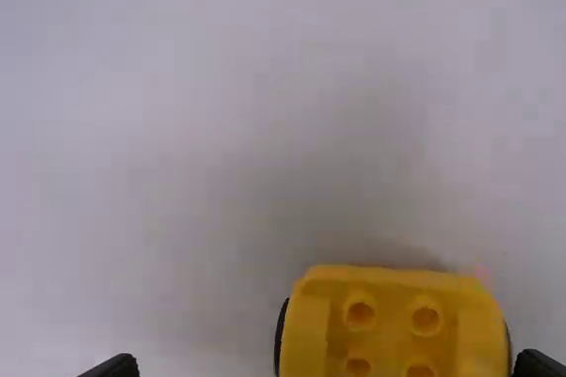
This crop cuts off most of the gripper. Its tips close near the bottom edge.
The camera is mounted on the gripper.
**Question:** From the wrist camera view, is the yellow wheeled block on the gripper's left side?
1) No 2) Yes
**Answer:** 1) No

